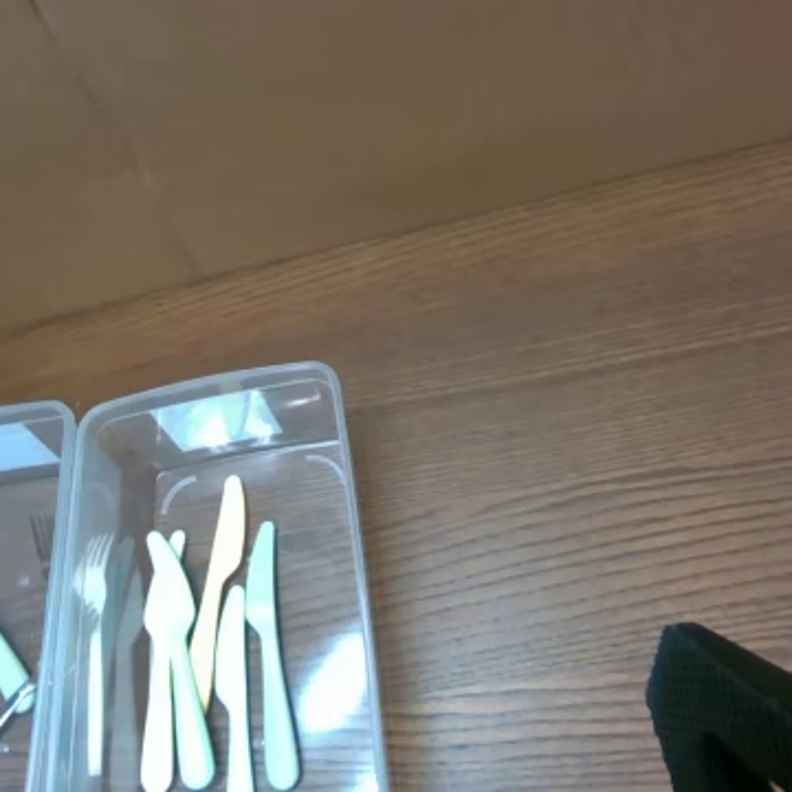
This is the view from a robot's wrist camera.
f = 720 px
In this image, is the white utensil at (278, 729) less than 20cm from the tips of the fingers? Yes or no?

no

